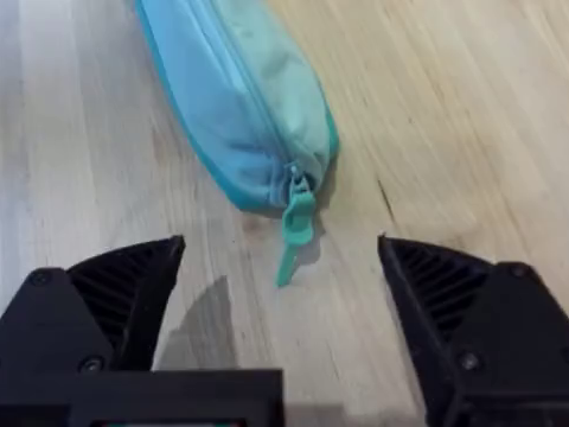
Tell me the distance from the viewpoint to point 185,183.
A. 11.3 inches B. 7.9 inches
A
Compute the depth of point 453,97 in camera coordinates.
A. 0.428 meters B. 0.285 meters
B
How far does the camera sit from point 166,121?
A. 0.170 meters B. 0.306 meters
B
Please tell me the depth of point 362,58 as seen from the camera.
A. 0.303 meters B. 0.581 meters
A
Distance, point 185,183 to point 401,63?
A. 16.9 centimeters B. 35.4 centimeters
A
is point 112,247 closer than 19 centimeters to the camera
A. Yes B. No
B
